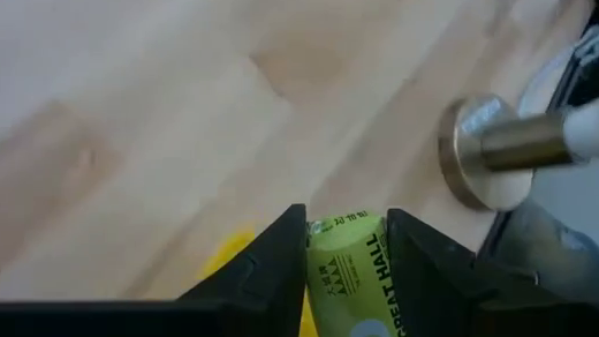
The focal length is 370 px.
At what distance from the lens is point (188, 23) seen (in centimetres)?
21.7

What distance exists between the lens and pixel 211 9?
225 millimetres

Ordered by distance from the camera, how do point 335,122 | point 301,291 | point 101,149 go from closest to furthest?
point 301,291 → point 101,149 → point 335,122

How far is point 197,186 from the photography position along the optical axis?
210 millimetres

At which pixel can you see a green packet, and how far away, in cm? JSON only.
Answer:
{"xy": [343, 272], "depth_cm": 9.2}

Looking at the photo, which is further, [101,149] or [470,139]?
[470,139]

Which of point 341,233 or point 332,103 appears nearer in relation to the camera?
point 341,233

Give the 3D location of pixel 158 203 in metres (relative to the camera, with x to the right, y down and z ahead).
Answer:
(-0.074, 0.018, 0.199)

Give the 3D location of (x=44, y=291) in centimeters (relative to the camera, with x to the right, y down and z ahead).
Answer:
(-11.5, 5.5, 17.2)

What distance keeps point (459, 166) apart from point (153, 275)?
0.749ft

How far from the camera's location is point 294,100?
0.803 ft

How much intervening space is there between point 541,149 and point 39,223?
12.40 inches

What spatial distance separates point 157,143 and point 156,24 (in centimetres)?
6.7

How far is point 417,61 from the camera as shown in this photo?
0.305 meters

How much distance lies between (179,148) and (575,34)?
1.662ft

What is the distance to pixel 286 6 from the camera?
0.250 metres

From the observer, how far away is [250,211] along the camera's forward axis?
0.223m

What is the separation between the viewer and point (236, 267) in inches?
2.75
